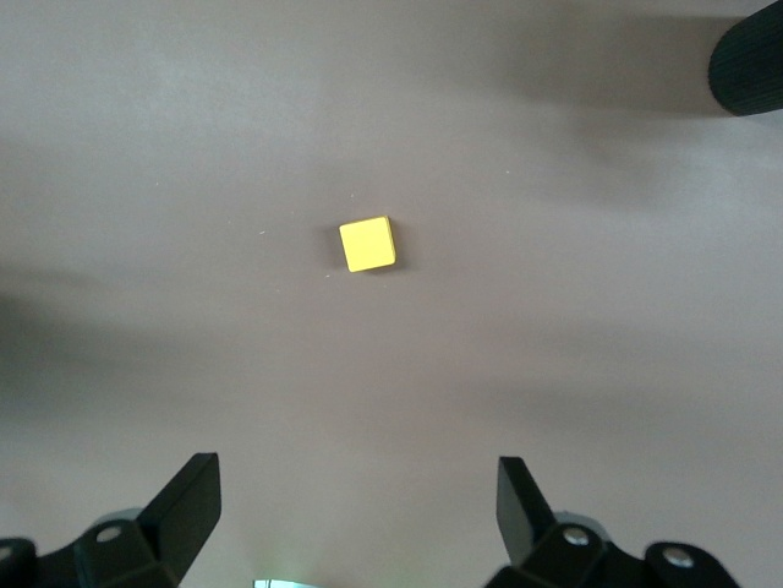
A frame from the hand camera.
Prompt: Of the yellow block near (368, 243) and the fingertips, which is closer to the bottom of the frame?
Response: The fingertips

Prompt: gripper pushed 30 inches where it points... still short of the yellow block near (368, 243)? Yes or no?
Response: No

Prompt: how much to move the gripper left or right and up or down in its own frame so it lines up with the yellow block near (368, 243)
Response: Left: 0.5 inches / up: 3.0 inches

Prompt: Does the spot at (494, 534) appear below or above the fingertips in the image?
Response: Below

